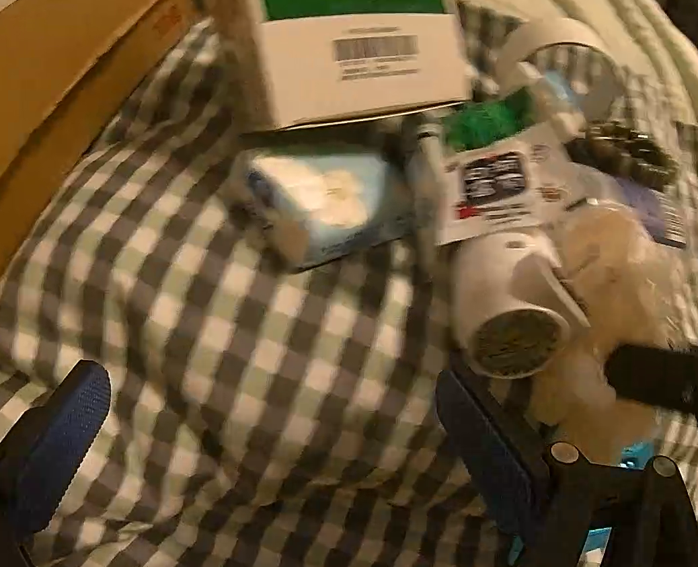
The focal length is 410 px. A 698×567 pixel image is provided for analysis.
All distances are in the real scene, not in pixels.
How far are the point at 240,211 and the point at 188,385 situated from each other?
2.72 inches

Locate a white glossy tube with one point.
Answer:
[510,300]

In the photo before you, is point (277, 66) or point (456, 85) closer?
point (277, 66)

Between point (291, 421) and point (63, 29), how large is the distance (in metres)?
0.174

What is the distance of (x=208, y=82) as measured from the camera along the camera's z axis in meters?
0.203

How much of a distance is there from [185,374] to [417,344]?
81 millimetres

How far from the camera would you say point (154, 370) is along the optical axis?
0.417 ft

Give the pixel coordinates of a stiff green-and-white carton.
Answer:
[349, 25]

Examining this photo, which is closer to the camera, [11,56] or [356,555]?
[11,56]

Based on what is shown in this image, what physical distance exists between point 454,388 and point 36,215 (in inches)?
6.71

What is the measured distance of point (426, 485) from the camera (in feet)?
0.474

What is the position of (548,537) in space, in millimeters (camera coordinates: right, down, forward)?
(35, 43, 54)

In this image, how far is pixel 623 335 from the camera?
0.116m

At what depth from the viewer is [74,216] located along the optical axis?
0.442 ft

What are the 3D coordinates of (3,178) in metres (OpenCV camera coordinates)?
(-0.126, -0.037, 0.110)

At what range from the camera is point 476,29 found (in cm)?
23.9

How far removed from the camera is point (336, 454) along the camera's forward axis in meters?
0.135

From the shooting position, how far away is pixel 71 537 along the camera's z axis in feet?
0.347

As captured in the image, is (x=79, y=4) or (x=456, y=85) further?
(x=456, y=85)
